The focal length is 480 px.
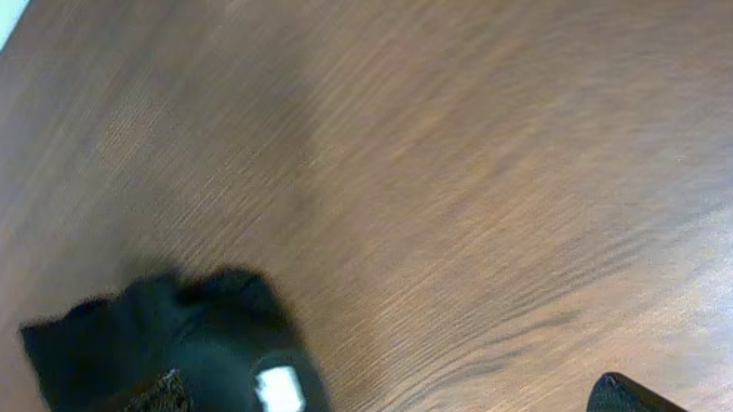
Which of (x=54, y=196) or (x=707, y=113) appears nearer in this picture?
(x=707, y=113)

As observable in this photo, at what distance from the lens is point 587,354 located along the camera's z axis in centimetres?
26.0

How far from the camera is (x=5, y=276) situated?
0.426 meters

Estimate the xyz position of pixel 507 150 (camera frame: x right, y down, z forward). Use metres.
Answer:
(0.078, -0.031, 0.264)

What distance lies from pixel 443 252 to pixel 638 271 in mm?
105

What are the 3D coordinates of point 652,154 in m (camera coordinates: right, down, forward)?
(0.146, -0.026, 0.239)

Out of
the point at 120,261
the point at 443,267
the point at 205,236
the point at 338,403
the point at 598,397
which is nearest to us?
the point at 598,397

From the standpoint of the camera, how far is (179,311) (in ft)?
1.100

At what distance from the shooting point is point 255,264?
33.1 cm

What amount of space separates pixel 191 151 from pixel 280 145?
71 mm

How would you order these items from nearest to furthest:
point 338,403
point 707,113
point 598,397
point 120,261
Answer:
point 598,397
point 707,113
point 338,403
point 120,261

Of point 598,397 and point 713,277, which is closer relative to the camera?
point 598,397

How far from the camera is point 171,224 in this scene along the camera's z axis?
354mm

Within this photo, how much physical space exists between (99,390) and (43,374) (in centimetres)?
4.0

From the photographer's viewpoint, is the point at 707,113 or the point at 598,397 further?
the point at 707,113

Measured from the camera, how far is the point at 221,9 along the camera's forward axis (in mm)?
319

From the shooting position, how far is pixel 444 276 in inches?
11.20

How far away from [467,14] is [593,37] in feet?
0.220

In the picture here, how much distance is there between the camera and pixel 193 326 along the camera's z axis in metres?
0.327

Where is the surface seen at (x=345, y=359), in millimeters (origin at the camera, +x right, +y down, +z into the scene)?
(-13, 101, 314)

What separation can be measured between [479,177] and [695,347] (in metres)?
0.144

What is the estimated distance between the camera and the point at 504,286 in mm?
273

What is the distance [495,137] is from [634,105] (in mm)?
71
